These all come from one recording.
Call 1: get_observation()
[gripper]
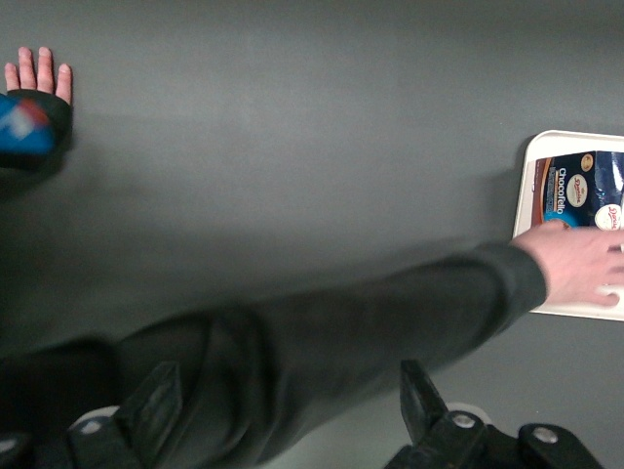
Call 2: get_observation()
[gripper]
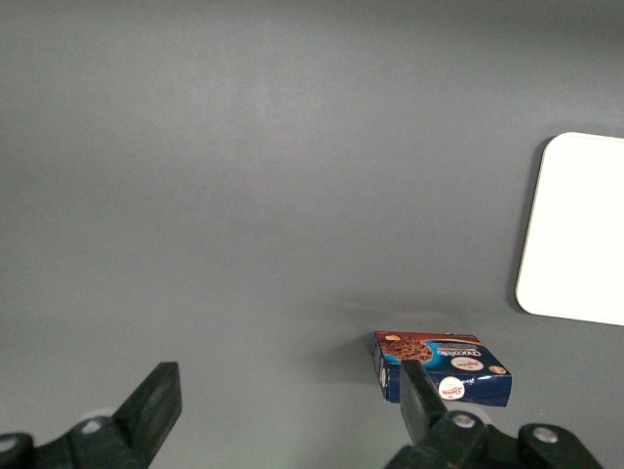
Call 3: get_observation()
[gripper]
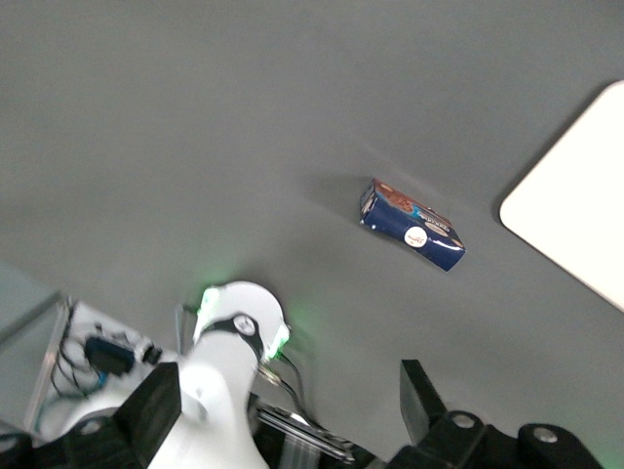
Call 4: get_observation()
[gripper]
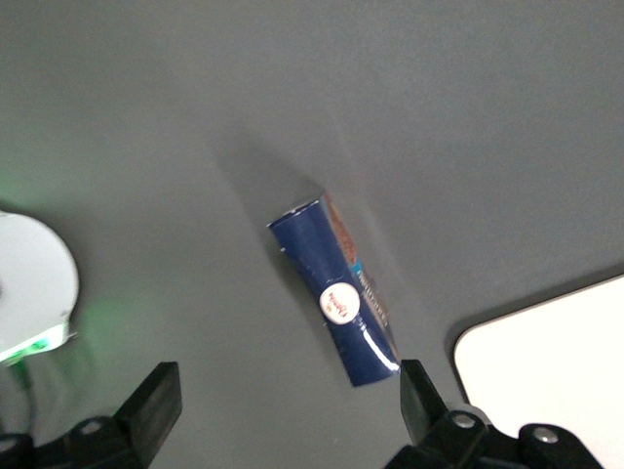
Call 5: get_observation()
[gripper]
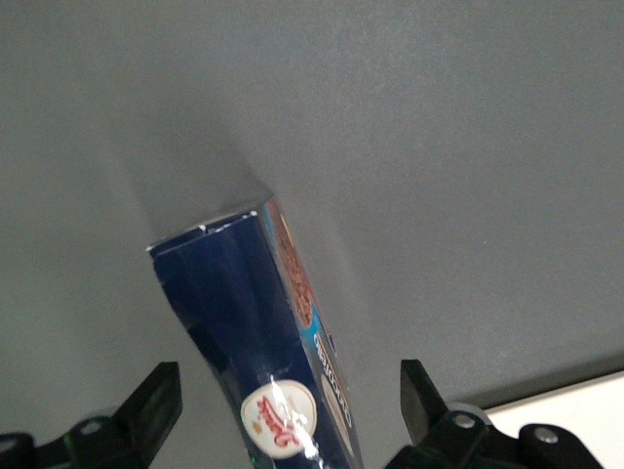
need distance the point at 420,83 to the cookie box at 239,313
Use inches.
Looks like 6.9 inches.

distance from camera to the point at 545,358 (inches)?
Looks like 10.2 inches.

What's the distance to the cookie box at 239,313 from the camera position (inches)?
Maybe 4.9 inches.

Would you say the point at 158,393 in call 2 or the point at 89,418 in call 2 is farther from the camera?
The point at 158,393 in call 2 is deeper.

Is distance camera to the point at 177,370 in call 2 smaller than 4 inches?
No.

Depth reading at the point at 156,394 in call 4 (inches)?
I'd estimate 5.0 inches.

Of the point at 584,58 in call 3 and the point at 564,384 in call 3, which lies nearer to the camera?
The point at 584,58 in call 3 is closest.

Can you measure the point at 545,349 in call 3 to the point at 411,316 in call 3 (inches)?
Roughly 8.8 inches.

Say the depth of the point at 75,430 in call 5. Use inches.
4.0 inches or so.

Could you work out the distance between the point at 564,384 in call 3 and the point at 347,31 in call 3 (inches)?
About 24.9 inches.

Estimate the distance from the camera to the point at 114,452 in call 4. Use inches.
3.5 inches.

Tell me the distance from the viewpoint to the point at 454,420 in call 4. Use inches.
Estimated at 4.1 inches.

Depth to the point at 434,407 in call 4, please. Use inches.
Estimated at 4.5 inches.

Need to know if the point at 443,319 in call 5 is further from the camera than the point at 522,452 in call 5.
Yes.

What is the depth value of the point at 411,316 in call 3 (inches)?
About 23.5 inches.

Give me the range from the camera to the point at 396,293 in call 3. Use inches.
Its depth is about 23.2 inches.

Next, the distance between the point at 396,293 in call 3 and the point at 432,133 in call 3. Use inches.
Around 9.6 inches.

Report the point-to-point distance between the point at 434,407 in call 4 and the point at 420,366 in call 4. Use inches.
Looks like 1.0 inches.

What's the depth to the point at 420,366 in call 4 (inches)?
5.4 inches or so.

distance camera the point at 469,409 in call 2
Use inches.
8.8 inches, roughly.

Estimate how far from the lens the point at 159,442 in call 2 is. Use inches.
The point at 159,442 in call 2 sits about 5.1 inches away.

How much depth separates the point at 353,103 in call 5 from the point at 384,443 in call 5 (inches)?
by 2.0 inches

